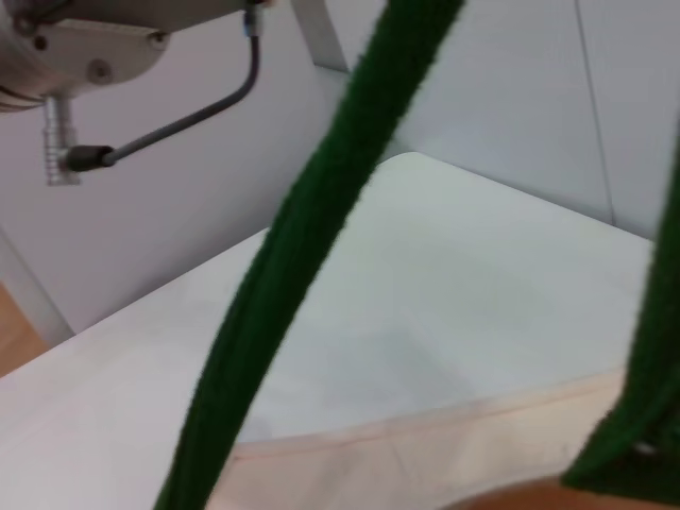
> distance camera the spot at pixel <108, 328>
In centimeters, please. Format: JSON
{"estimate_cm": 63.1}
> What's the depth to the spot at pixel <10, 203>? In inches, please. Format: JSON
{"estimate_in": 23.1}
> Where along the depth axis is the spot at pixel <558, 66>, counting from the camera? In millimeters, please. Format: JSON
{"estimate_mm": 493}
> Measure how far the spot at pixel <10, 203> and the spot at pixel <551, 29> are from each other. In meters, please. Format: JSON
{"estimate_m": 0.483}
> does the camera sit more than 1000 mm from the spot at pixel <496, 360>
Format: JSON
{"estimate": false}
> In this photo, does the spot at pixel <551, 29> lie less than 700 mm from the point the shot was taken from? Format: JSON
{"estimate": true}
